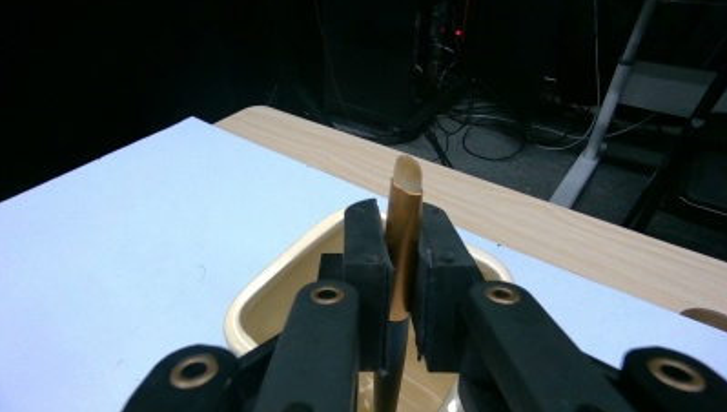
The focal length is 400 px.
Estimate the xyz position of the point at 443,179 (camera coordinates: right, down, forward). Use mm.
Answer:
(85, -28, 421)

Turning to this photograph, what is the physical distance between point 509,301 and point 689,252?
0.35 meters

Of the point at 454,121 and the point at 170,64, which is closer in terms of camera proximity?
the point at 170,64

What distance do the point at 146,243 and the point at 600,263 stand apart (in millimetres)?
371

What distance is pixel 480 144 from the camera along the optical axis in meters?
1.70

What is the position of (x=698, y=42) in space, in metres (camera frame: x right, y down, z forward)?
(1.208, -0.588, 1.446)

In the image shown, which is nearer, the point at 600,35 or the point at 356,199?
the point at 356,199

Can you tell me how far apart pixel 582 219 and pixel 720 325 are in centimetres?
12.1

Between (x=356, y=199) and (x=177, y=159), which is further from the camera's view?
(x=177, y=159)

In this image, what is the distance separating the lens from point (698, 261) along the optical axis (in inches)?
12.50

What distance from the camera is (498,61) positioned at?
1865 millimetres

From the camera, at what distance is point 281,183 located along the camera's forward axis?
0.39 metres

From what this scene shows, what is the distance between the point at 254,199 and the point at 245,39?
4.194 ft

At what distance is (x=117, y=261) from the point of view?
0.31 metres

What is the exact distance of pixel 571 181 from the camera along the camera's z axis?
1.41 metres

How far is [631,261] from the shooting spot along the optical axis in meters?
0.32

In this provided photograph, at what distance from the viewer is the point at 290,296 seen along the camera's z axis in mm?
157
